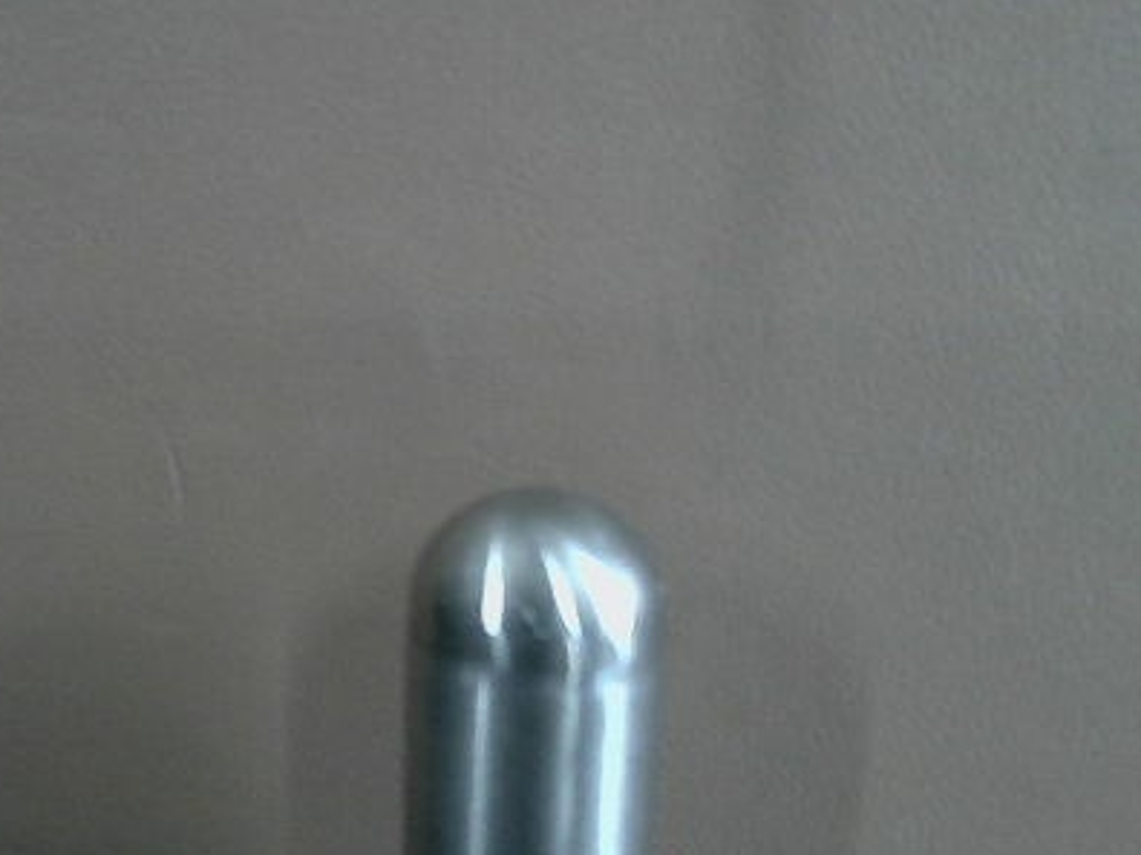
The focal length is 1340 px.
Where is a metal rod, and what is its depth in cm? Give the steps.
Pixel: (528, 703)
Endpoints: (409, 803), (645, 807)
Apparent span = √((645 - 409)² + (807 - 803)²) = 236 px
Actual span ≈ 2.8 cm
Distance = focal length × actual span / apparent span = 1340 × 2.8 / 236 = 15.9 cm
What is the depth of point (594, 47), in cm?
13.7
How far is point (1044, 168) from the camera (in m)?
0.13
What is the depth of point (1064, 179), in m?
0.13
